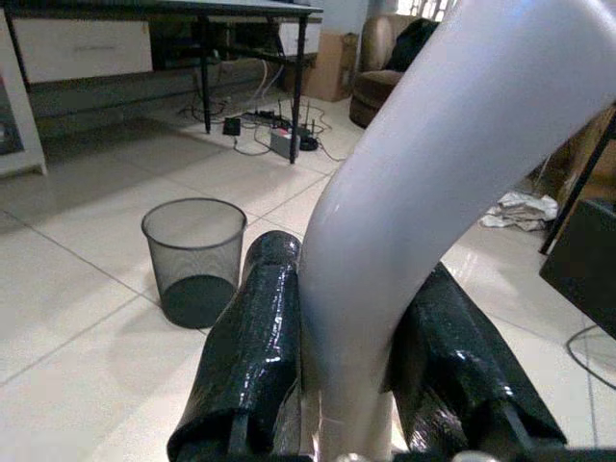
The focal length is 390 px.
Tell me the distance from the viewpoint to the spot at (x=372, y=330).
~65 millimeters.
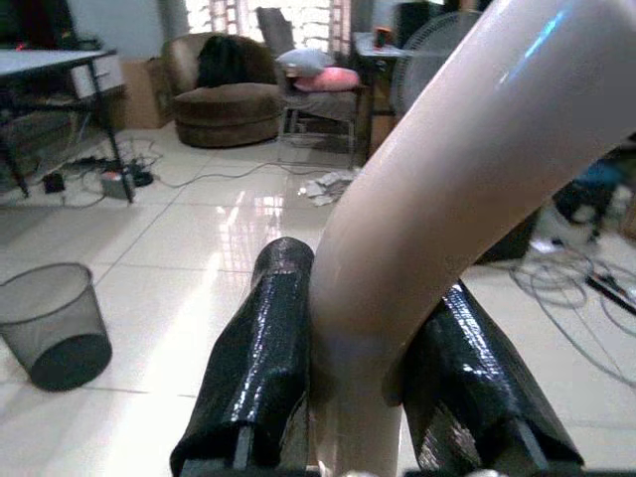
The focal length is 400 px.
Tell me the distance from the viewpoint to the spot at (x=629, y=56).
~72 millimeters.
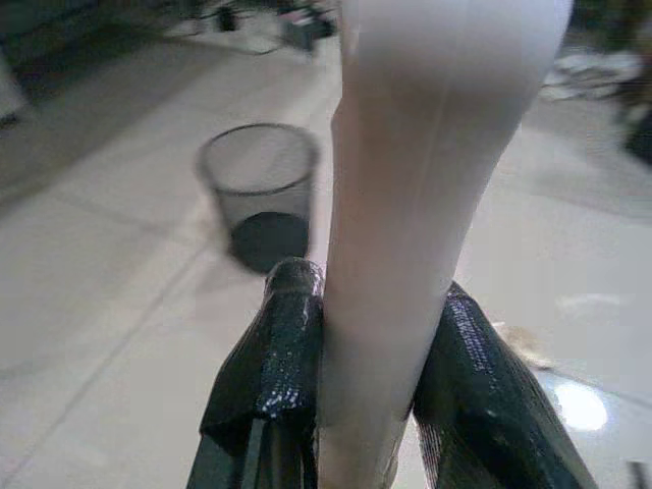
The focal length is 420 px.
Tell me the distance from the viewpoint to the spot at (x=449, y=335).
~66 millimeters.
